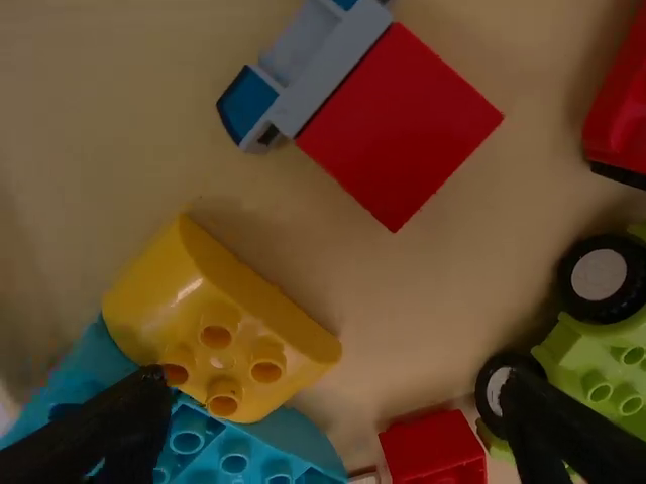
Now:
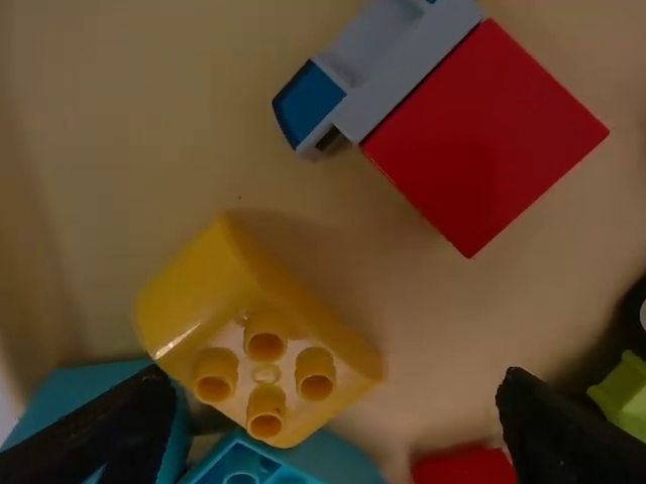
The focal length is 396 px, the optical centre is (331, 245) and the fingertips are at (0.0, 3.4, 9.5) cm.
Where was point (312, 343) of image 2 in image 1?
[260, 333]
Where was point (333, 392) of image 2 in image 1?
[283, 376]
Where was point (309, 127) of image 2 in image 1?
[249, 126]
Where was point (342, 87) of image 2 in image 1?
[275, 88]
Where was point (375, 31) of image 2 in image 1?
[303, 36]
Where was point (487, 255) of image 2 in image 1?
[421, 232]
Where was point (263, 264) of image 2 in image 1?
[216, 262]
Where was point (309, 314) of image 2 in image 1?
[258, 306]
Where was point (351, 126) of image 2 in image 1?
[285, 122]
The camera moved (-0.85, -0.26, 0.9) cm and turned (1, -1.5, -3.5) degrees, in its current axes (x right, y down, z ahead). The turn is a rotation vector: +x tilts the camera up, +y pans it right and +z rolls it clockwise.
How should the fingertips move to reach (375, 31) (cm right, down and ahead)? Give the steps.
Same point in image 1: (303, 36)
Lens distortion: small
With the camera's turn undone = (303, 36) rotated by (-1, 1.5, 3.5) degrees = (326, 44)
Shift in x = 326 - 375 = -49 px
Pixels from centre = 326 - 331 = -5 px
Depth = (focal length * move right - pixels from centre * move ahead) / shift = (396 * (-0.85) - (-5) * 0.9) / (-49) = (-336.6 - (-4.5)) / (-49) = -332.1 / (-49) = 6.8 cm
Right of the camera = (x - centre x) * depth / focal length = (375 - 331) * 6.8 / 396 = 0.8 cm
Down from the camera = (y - centre y) * depth / focal length = (31 - 245) * 6.8 / 396 = -3.7 cm
From the fingertips = (right, down, depth) - fingertips = (0.8, -3.7, 6.8) - (0.0, 3.4, 9.5) = (0.8, -7.1, -2.7) cm
Between the fingers? no
